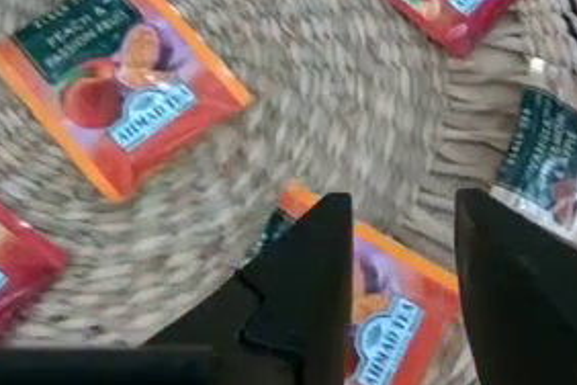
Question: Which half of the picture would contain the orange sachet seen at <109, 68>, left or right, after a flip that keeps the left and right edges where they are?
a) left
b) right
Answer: a) left

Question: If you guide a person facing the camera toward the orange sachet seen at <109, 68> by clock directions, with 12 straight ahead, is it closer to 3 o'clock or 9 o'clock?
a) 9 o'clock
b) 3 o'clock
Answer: b) 3 o'clock

